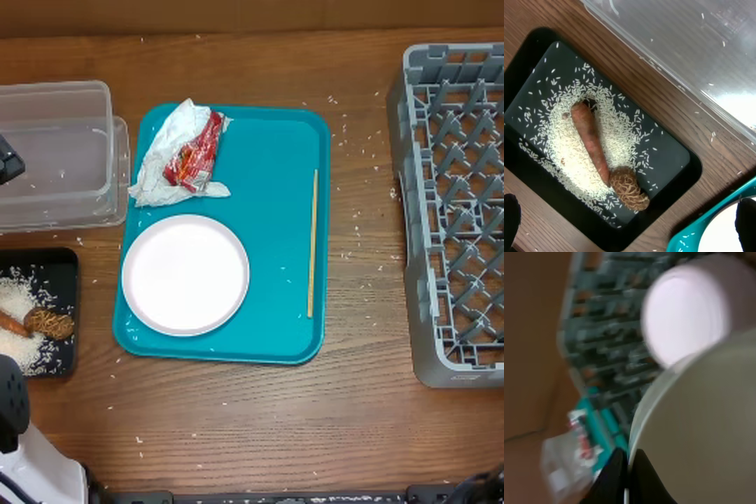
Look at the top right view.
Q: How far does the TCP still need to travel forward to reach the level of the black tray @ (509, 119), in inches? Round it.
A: 9
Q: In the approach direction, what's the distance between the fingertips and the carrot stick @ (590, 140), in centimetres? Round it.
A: 19
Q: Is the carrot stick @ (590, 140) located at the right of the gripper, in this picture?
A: No
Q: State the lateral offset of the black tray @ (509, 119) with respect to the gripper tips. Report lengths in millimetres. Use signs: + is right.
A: -179
